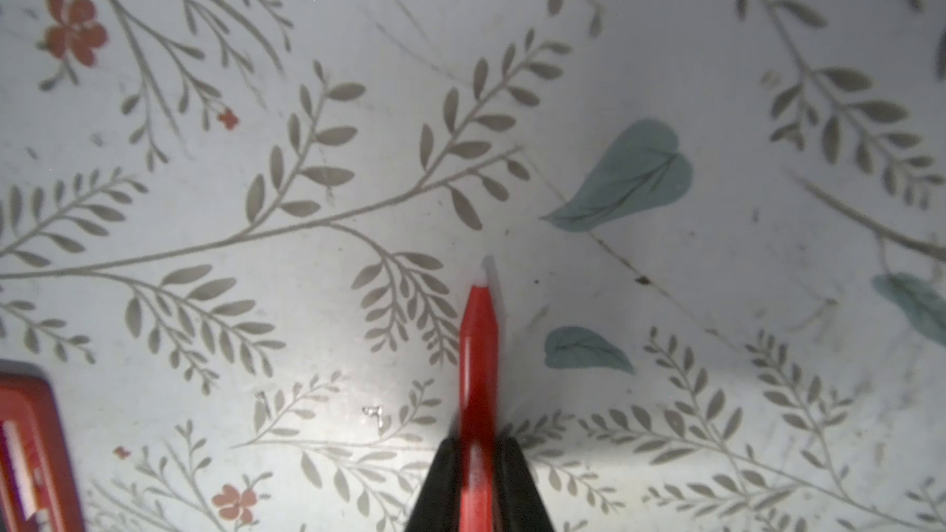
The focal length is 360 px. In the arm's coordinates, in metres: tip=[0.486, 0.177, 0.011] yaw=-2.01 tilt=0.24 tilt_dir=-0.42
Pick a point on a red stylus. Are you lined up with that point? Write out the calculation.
Red stylus: at (478, 351)
Spot straight below the gripper: (485, 460)
Error right in the picture ~ -0.002 m
Error up in the picture ~ 0.030 m
Picture right, in the arm's axes = (cos(yaw), sin(yaw)) = (cos(-2.01), sin(-2.01)) = (-0.425, -0.905)
Picture up, in the arm's axes = (-sin(yaw), cos(yaw)) = (0.905, -0.425)
Move = error right * picture right + error up * picture up = -0.002 * (-0.425, -0.905) + 0.030 * (0.905, -0.425) = (0.028, -0.011) m
Goal = tip + move = (0.486, 0.177) + (0.028, -0.011) = (0.514, 0.166) m
Distance to move = sqrt(0.028**2 + (-0.011)**2) = 0.030 m
Lined up (within 0.02 m)? 0.030 >= 0.02, so no
